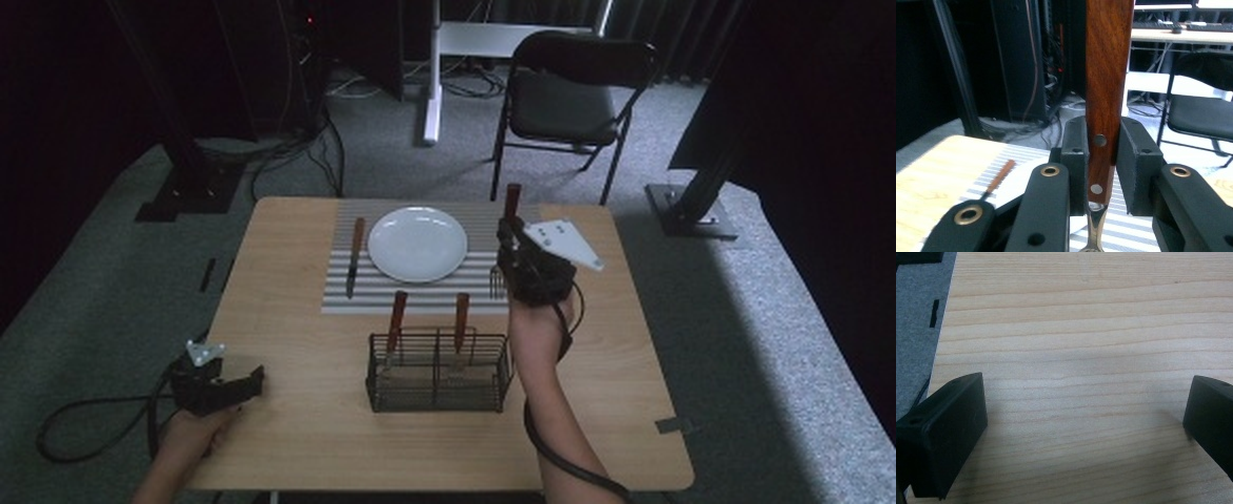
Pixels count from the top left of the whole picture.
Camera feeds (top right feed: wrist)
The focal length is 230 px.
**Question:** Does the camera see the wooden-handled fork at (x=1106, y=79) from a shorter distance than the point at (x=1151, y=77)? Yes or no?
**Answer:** yes

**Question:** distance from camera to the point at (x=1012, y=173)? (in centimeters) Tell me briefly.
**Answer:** 50.0 cm.

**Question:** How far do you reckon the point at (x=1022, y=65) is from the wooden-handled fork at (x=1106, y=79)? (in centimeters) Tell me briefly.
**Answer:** They're about 152.7 cm apart.

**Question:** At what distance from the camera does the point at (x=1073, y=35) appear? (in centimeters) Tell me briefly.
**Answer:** 212.4 cm from the camera.

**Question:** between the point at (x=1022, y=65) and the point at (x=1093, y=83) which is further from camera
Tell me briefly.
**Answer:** The point at (x=1022, y=65), I'd say.

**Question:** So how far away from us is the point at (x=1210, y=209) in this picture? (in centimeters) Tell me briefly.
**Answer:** 5.3 cm from the camera.

